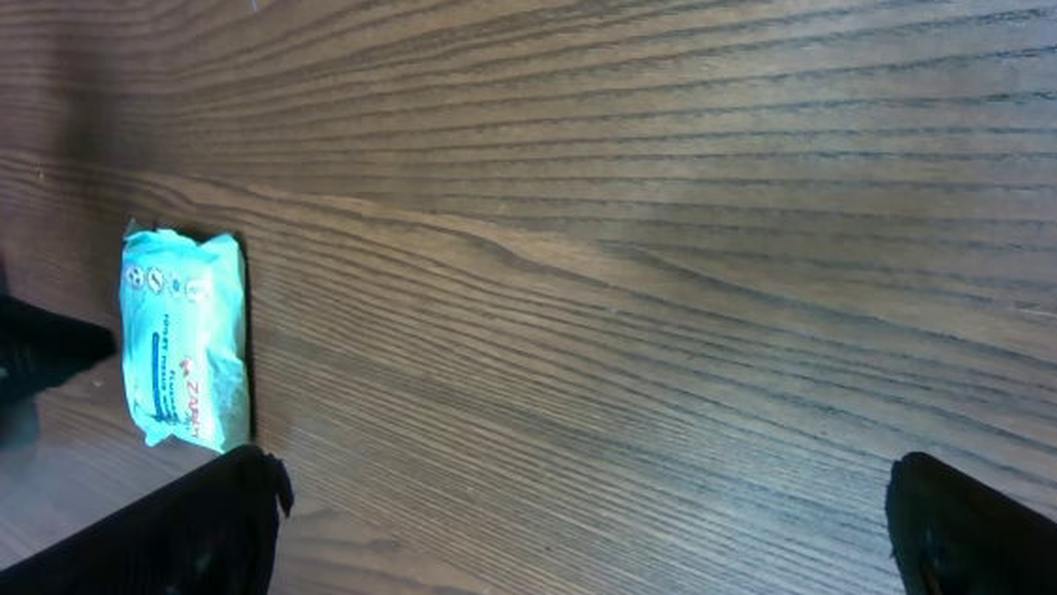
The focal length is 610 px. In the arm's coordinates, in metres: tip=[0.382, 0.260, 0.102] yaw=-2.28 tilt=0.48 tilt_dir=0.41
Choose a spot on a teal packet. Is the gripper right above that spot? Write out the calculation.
Teal packet: at (181, 275)
Where the gripper would land: (748, 300)
Error right in the image ≈ -0.267 m
Error up in the image ≈ -0.020 m (measured in the arm's xy plane; from this camera angle, the point appears above the landing spot)
Image right, in the arm's axes = (cos(yaw), sin(yaw)) = (cos(-2.28), sin(-2.28)) = (-0.651, -0.759)
Image up, in the arm's axes = (-sin(yaw), cos(yaw)) = (0.759, -0.651)
Move = error right × image right + error up × image up = -0.267 × (-0.651, -0.759) + (-0.020) × (0.759, -0.651) = (0.159, 0.216) m
Target = tip + move = (0.382, 0.260) + (0.159, 0.216) = (0.541, 0.476) m
Length of the move = √(0.159² + 0.216²) = 0.268 m
Lined up (within 0.02 m)? 0.268 ≥ 0.02, so no
